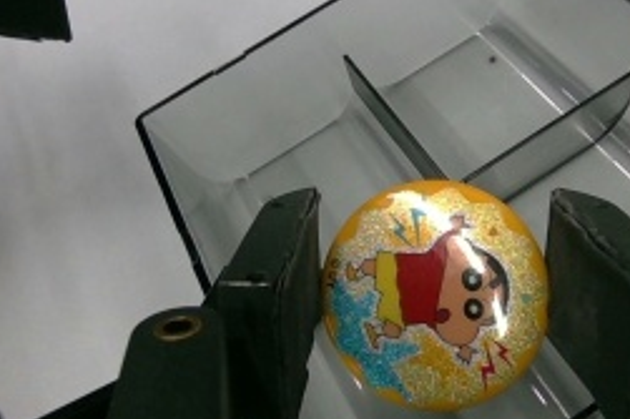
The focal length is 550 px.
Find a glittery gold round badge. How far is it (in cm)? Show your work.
Position in the image: (435, 284)
Edges: (435, 181), (435, 410)
Span in the image = 410 − 181 = 229 px
Real span ≈ 3.6 cm
Depth = focal length × real span ÷ span in the image = 550 × 3.6 ÷ 229 = 8.6 cm
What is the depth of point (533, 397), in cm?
13.1
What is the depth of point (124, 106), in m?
0.217
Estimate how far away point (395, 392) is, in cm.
8.5
